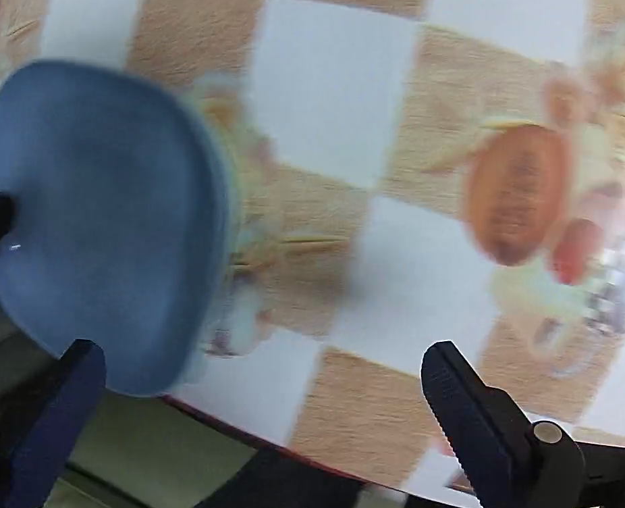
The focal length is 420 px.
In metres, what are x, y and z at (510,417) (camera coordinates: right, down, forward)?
(0.045, 0.037, 0.081)

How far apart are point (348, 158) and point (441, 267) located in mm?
67

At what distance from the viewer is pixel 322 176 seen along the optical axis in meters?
0.193

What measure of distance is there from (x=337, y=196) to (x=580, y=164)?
12.0 centimetres

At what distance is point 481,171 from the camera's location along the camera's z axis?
0.175 m

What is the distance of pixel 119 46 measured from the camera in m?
0.206

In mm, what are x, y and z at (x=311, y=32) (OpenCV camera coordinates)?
(2, -106, 180)

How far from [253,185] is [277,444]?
6.04 inches

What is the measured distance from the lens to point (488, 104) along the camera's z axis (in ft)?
0.546

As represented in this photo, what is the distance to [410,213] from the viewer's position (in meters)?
0.186

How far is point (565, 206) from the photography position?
0.169m

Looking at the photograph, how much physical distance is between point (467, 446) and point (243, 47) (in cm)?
19.5

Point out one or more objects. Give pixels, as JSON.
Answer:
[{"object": "blue plate", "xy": [110, 226]}]

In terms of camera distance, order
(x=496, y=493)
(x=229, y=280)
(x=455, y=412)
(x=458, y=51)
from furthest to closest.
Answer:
(x=229, y=280) > (x=458, y=51) > (x=455, y=412) > (x=496, y=493)

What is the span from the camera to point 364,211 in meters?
0.192

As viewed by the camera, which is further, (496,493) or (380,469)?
(380,469)

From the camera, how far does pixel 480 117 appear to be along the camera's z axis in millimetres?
169

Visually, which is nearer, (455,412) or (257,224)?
(455,412)
